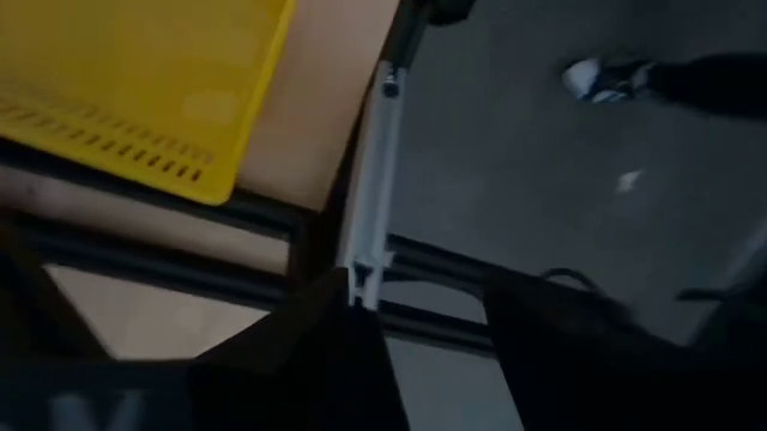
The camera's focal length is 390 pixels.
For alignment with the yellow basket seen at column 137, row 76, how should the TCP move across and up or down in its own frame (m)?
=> 0.155 to the left and 0.058 up
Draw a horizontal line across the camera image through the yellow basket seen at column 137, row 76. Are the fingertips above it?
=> no
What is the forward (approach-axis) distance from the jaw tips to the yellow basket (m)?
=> 0.140
